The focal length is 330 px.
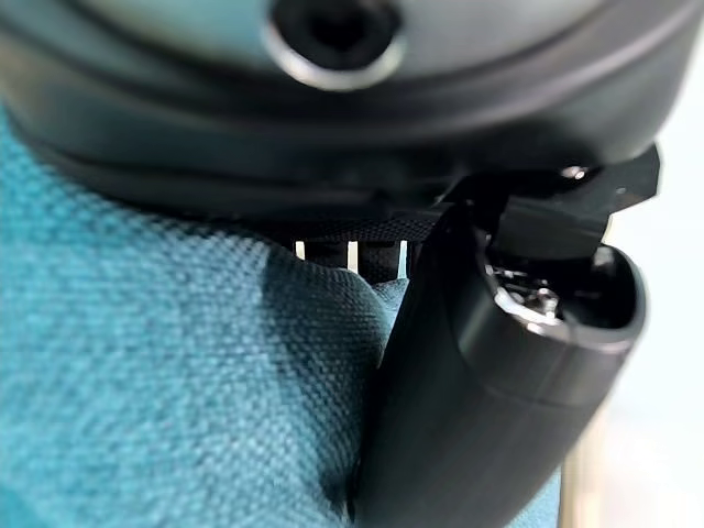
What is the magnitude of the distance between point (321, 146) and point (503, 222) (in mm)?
35

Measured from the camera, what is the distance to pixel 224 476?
61 mm

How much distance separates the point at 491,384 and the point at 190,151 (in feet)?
0.207

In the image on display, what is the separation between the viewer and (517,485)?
7.3cm

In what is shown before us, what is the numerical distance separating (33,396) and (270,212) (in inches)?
1.75

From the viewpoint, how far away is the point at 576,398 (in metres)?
0.060

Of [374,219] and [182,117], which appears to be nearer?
[182,117]

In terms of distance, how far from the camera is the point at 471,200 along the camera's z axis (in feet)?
0.218

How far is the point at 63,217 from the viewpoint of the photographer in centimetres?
5.2

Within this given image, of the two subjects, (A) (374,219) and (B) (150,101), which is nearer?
(B) (150,101)

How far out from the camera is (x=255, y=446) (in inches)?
2.59

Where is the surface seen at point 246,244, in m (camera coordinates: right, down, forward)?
(-0.026, -0.007, 0.071)

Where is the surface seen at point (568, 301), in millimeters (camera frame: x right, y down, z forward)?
(37, 5, 62)

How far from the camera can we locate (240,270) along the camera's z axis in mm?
69

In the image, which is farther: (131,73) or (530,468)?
(530,468)

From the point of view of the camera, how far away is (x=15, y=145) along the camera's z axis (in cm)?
5.1

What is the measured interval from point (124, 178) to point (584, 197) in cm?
7.9

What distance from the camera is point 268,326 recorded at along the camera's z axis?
0.071 meters

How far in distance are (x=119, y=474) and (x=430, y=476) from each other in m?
0.059

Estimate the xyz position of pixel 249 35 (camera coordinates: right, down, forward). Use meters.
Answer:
(-0.015, -0.030, 0.041)
